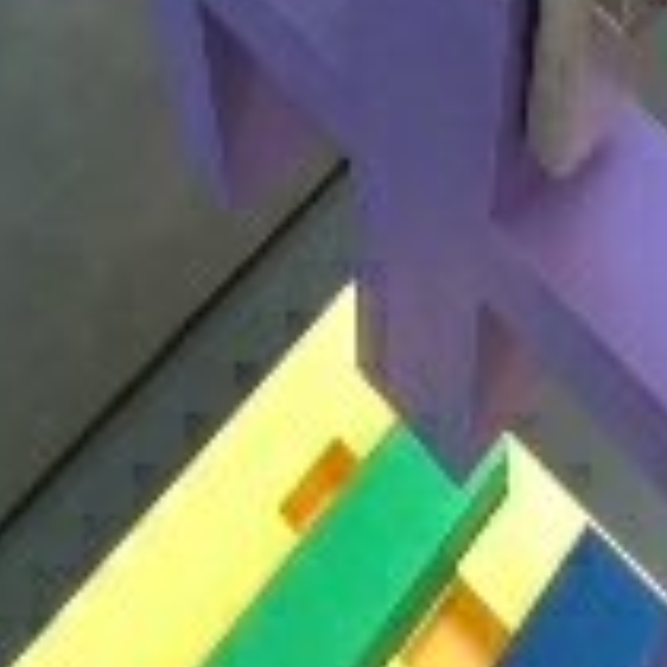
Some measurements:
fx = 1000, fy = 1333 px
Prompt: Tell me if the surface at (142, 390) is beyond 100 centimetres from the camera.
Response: No

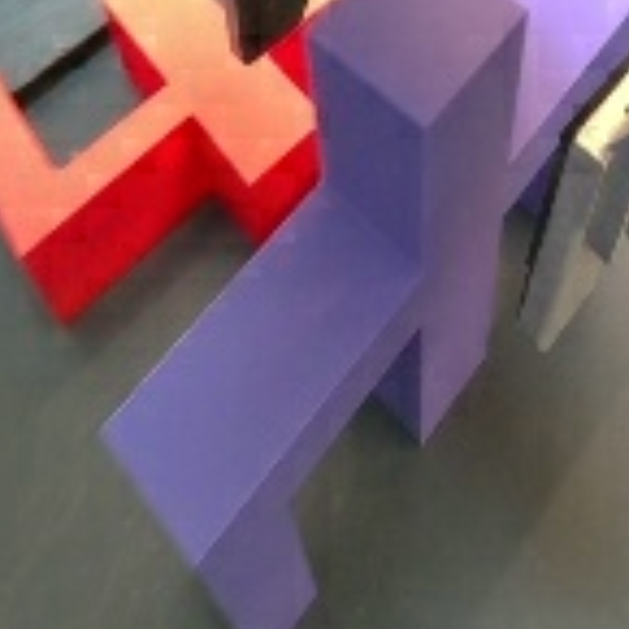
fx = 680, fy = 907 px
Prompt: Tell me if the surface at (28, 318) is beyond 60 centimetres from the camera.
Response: No

